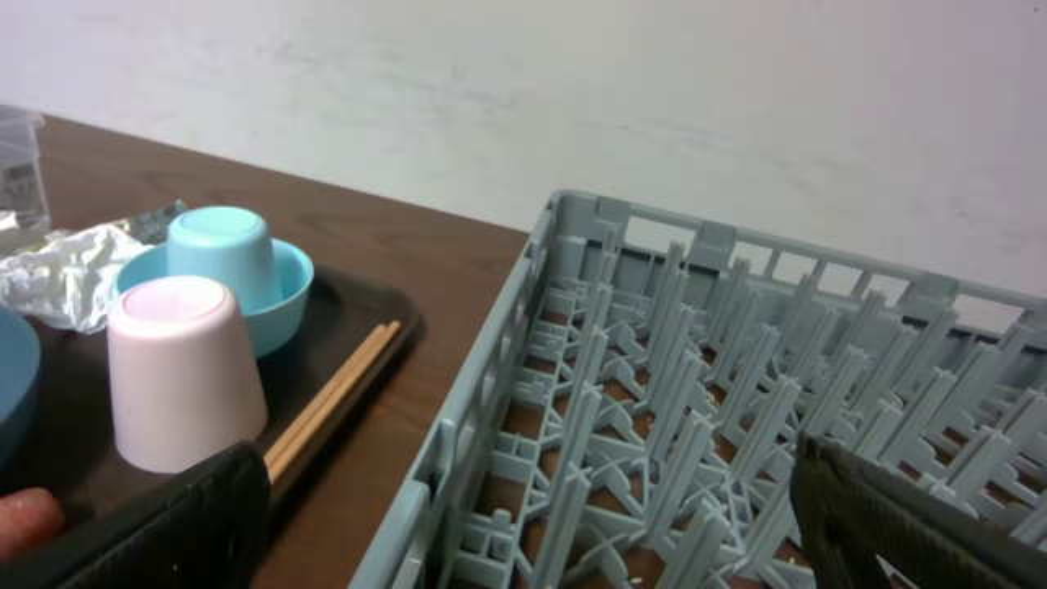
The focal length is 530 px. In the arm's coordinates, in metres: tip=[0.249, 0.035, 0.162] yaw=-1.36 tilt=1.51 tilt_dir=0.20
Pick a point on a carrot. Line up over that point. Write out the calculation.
Carrot: at (30, 509)
Where the gripper would land: below the image
Offset right in the image ~ -0.189 m
Offset up in the image ~ 0.084 m
Image right, in the arm's axes = (cos(yaw), sin(yaw)) = (cos(-1.36), sin(-1.36)) = (0.209, -0.978)
Image up, in the arm's axes = (-sin(yaw), cos(yaw)) = (0.978, 0.209)
Move = offset right * image right + offset up * image up = -0.189 * (0.209, -0.978) + 0.084 * (0.978, 0.209) = (0.043, 0.202) m
Target = tip + move = (0.249, 0.035) + (0.043, 0.202) = (0.292, 0.237) m
Length of the move = sqrt(0.043**2 + 0.202**2) = 0.207 m
Lined up before the move (within 0.02 m)? 0.207 >= 0.02, so no
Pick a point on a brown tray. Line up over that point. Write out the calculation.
Brown tray: at (67, 460)
Where the gripper would land: below the image
Offset right in the image ~ -0.212 m
Offset up in the image ~ 0.129 m
Image right, in the arm's axes = (cos(yaw), sin(yaw)) = (cos(-1.36), sin(-1.36)) = (0.209, -0.978)
Image up, in the arm's axes = (-sin(yaw), cos(yaw)) = (0.978, 0.209)
Move = offset right * image right + offset up * image up = -0.212 * (0.209, -0.978) + 0.129 * (0.978, 0.209) = (0.082, 0.234) m
Target = tip + move = (0.249, 0.035) + (0.082, 0.234) = (0.331, 0.269) m
Length of the move = sqrt(0.082**2 + 0.234**2) = 0.248 m
Lined up before the move (within 0.02 m)? 0.248 >= 0.02, so no
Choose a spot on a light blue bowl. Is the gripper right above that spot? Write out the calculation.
Light blue bowl: at (274, 321)
Where the gripper would land: below the image
Offset right in the image ~ -0.143 m
Offset up in the image ~ 0.222 m
Image right, in the arm's axes = (cos(yaw), sin(yaw)) = (cos(-1.36), sin(-1.36)) = (0.209, -0.978)
Image up, in the arm's axes = (-sin(yaw), cos(yaw)) = (0.978, 0.209)
Move = offset right * image right + offset up * image up = -0.143 * (0.209, -0.978) + 0.222 * (0.978, 0.209) = (0.187, 0.186) m
Target = tip + move = (0.249, 0.035) + (0.187, 0.186) = (0.436, 0.221) m
Length of the move = sqrt(0.187**2 + 0.186**2) = 0.264 m
Lined up (within 0.02 m)? 0.264 >= 0.02, so no
